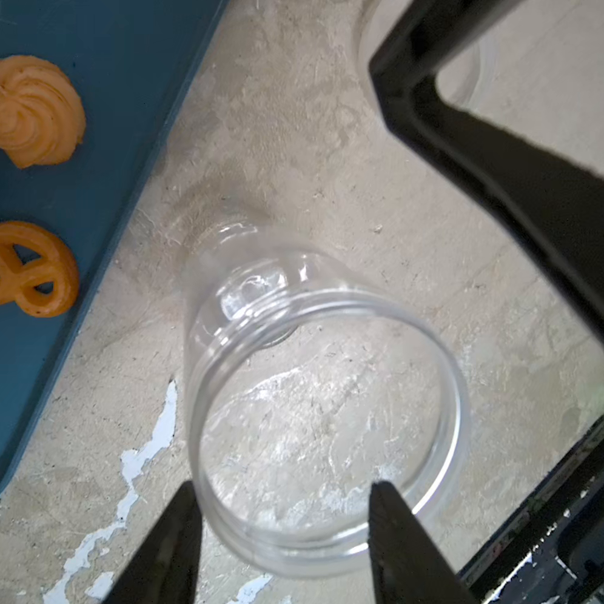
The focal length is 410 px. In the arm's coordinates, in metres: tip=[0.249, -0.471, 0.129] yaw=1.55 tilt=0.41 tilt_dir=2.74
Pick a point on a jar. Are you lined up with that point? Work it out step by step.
Jar: at (324, 395)
Where the gripper would land: (251, 364)
Gap right in the image ≈ 0.038 m
Gap up in the image ≈ -0.018 m
Image right, in the arm's axes = (cos(yaw), sin(yaw)) = (cos(1.55), sin(1.55)) = (0.021, 1.000)
Image up, in the arm's axes = (-sin(yaw), cos(yaw)) = (-1.000, 0.021)
Move = gap right × image right + gap up × image up = 0.038 × (0.021, 1.000) + (-0.018) × (-1.000, 0.021) = (0.019, 0.038) m
Goal = tip + move = (0.249, -0.471) + (0.019, 0.038) = (0.268, -0.433) m
Distance to move = √(0.019² + 0.038²) = 0.042 m
Lined up (within 0.02 m)? 0.042 ≥ 0.02, so no
